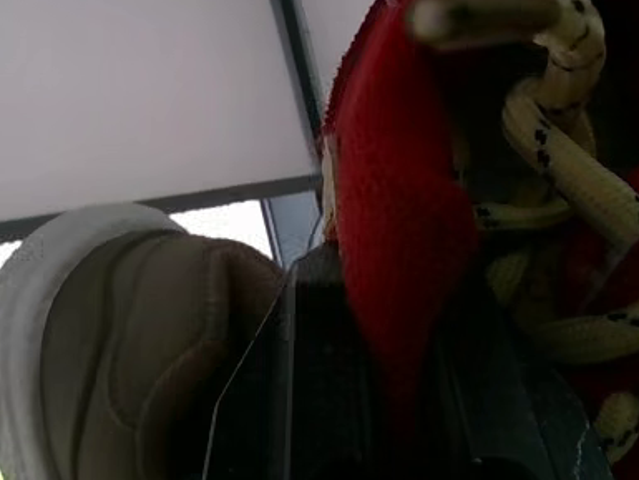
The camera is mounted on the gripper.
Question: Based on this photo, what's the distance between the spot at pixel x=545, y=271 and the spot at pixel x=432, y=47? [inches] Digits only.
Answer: 1.3

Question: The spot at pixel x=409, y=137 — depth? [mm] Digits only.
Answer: 66

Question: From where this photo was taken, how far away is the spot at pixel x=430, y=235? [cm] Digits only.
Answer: 6.4

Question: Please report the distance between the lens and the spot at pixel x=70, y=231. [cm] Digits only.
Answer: 20.6

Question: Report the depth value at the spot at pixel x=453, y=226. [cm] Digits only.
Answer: 6.5

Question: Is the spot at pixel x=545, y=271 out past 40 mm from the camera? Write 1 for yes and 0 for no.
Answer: 1

